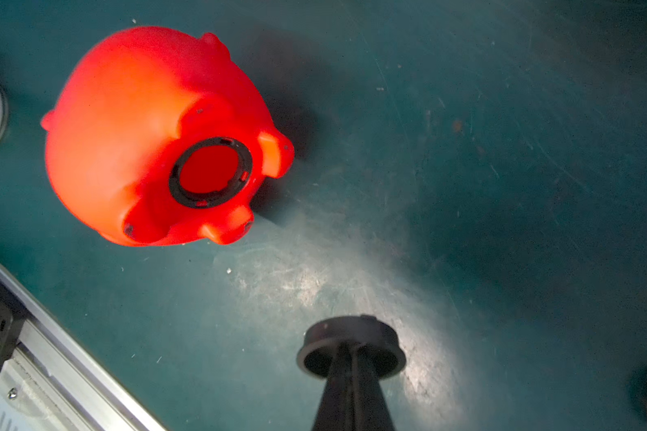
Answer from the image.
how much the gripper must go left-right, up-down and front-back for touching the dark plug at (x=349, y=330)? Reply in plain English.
Looks like 0.002 m to the right, 0.012 m up and 0.004 m forward.
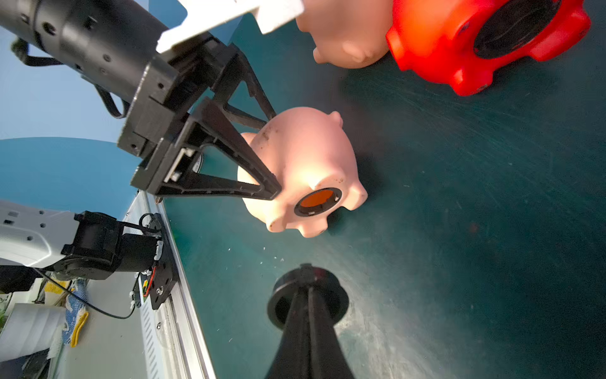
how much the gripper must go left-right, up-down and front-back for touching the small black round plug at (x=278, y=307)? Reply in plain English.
Looks like 0.011 m to the left, 0.004 m down and 0.000 m forward.
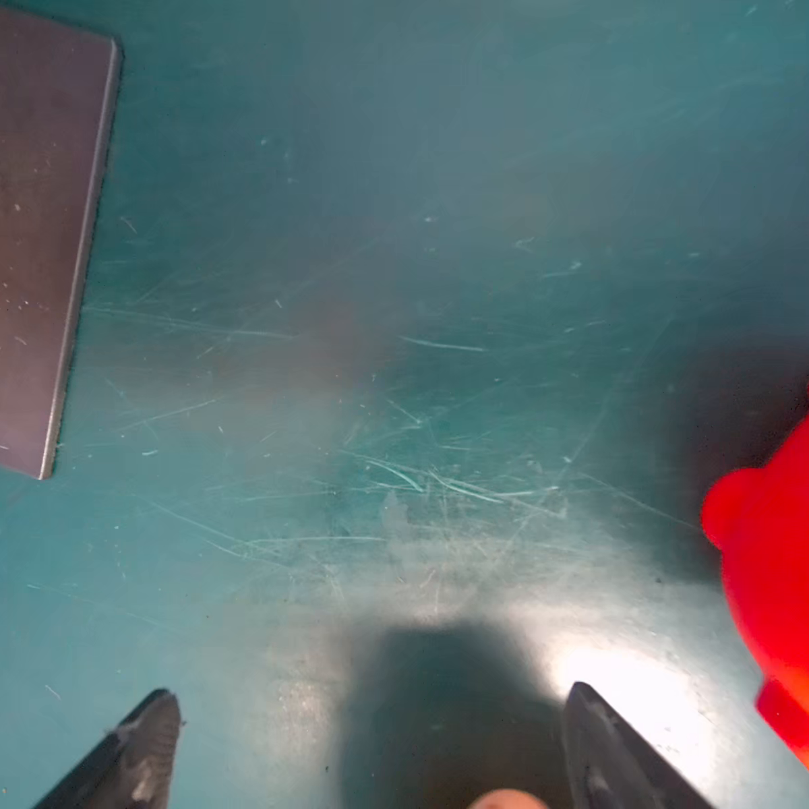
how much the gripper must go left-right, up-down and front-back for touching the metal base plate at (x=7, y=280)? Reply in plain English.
Looks like 0.132 m to the left, 0.057 m up and 0.109 m forward.
